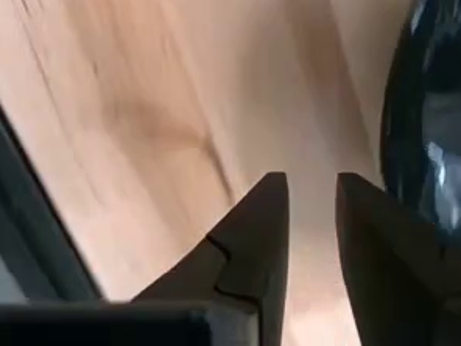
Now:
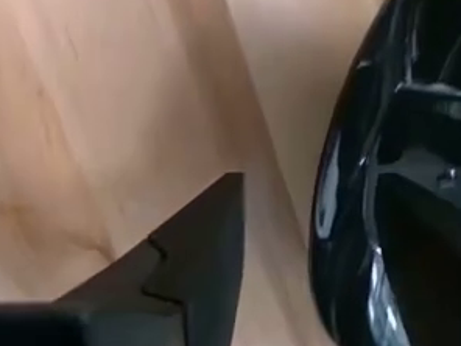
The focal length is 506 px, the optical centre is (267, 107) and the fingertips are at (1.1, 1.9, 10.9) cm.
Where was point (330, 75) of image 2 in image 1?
out of view
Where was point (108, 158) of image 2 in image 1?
[210, 66]
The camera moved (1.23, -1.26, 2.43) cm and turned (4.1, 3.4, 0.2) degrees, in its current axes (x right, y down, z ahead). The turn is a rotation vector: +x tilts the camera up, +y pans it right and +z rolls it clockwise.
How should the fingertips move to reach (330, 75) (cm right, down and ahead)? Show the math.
Same point in image 1: out of view, so can't triangulate
Depth ~ 11.9 cm
Right of the camera = (x - centre x) * depth / focal length = (330 - 267) * 11.9 / 506 = 1.5 cm
Down from the camera = (y - centre y) * depth / focal length = (75 - 107) * 11.9 / 506 = -0.8 cm
From the fingertips = (right, down, depth) - fingertips = (1.5, -0.8, 11.9) - (1.1, 1.9, 10.9) = (0.4, -2.7, 1.0) cm
Between the fingers? no
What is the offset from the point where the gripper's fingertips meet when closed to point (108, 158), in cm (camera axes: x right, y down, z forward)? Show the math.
Same point in image 1: (210, 66)
Lens distortion: small
With the camera's turn undone = (210, 66) rotated by (-4.1, -3.4, -0.2) degrees = (179, 102)
Disparity in x = 179 - 108 = 71 px
Pixels from centre = 179 - 267 = -88 px
Depth = (focal length * move right - pixels from centre * move ahead) / disparity = (506 * 1.23 - (-88) * 2.43) / 71 = (622.38 - (-213.84)) / 71 = 836.22 / 71 = 11.8 cm
Right of the camera = (x - centre x) * depth / focal length = (108 - 267) * 11.8 / 506 = -3.7 cm
Down from the camera = (y - centre y) * depth / focal length = (158 - 107) * 11.8 / 506 = 1.2 cm
From the fingertips = (right, down, depth) - fingertips = (-3.7, 1.2, 11.8) - (1.1, 1.9, 10.9) = (-4.8, -0.7, 0.9) cm
Between the fingers? maybe
